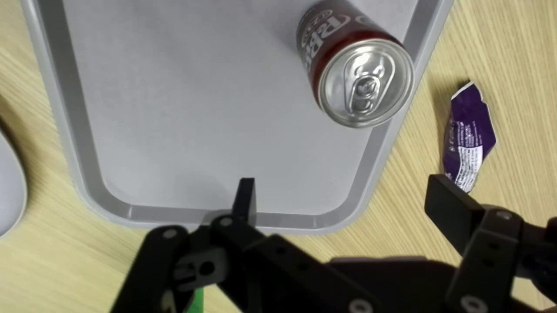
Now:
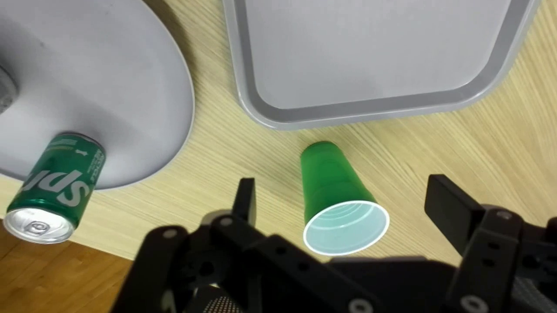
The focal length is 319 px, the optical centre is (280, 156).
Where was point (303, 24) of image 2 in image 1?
[150, 133]
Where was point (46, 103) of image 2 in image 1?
out of view
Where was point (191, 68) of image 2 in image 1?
[29, 152]
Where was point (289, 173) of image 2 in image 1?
hidden
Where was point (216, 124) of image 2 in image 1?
[61, 206]
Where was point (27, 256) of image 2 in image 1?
out of view
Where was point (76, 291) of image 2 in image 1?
out of view
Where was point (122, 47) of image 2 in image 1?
out of view
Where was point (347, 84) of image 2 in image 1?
[204, 192]
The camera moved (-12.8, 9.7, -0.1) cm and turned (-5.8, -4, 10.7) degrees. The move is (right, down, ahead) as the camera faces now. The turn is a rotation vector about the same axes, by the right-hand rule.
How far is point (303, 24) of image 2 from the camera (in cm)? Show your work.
Same point in image 1: (150, 133)
Lens distortion: small
Corrected for the turn = (150, 133) rotated by (5.8, 4, -10.7) degrees = (169, 124)
Shift in x = 169 - 303 = -134 px
Pixels from centre = 169 - 280 = -111 px
Depth = (focal length · move right - pixels from centre · move ahead) / shift = (319 · (-12.8) - (-111) · (-0.1)) / (-134) = (-4083.2 - 11.1) / (-134) = -4094.3 / (-134) = 30.6 cm
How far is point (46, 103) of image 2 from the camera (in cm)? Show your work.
Same point in image 1: out of view, so can't triangulate
Estimated depth ≈ 32.6 cm
